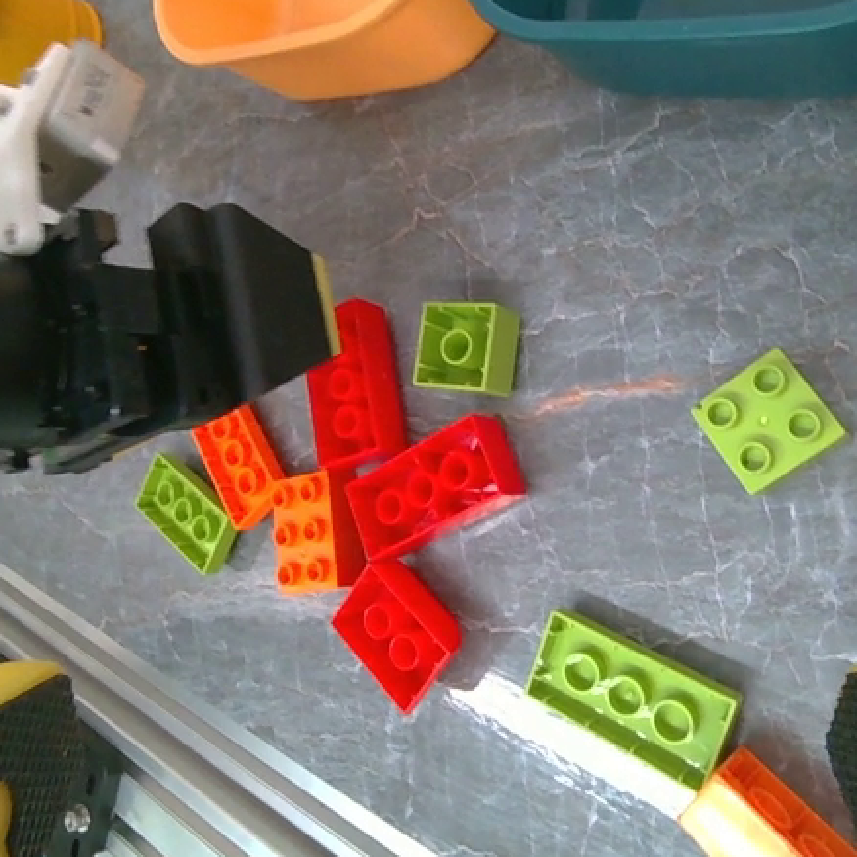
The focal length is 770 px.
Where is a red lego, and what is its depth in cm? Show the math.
Location: (396, 627)
Edges: (354, 585), (438, 674)
Apparent size = sqrt((438 - 354)**2 + (674 - 585)**2) = 122 px
Actual size ~ 4.7 cm
Distance = focal length * actual size / apparent size = 770 * 4.7 / 122 = 29.7 cm
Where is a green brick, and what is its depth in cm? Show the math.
Location: (634, 699)
Edges: (538, 656), (723, 745)
Apparent size = sqrt((723 - 538)**2 + (745 - 656)**2) = 205 px
Actual size ~ 6.4 cm
Distance = focal length * actual size / apparent size = 770 * 6.4 / 205 = 24.0 cm
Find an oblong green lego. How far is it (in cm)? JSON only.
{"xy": [179, 503], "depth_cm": 37.1}
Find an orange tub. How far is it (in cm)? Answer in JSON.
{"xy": [374, 10], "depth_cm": 26.0}
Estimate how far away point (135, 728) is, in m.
0.390
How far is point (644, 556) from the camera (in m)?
0.255
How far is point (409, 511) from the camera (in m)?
0.286
